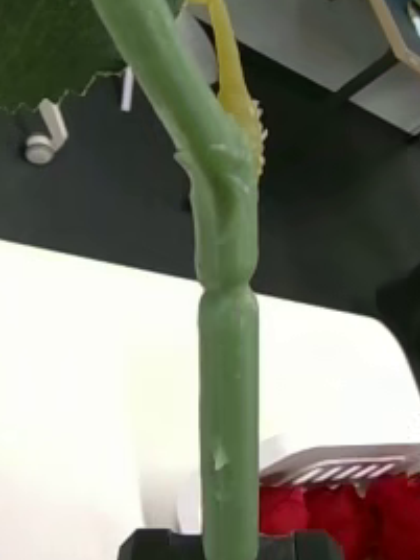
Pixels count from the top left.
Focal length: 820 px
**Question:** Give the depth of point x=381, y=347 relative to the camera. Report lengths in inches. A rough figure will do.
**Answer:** Depth: 38 in.

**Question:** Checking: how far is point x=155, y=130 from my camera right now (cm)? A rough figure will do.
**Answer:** That's 223 cm.

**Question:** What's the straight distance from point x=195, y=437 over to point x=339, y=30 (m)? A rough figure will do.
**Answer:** About 2.49 m, straight-line.

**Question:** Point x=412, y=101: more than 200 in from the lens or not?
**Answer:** No

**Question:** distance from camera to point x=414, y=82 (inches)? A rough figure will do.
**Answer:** It's 130 in away.

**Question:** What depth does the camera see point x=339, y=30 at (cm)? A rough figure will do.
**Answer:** Approximately 289 cm.

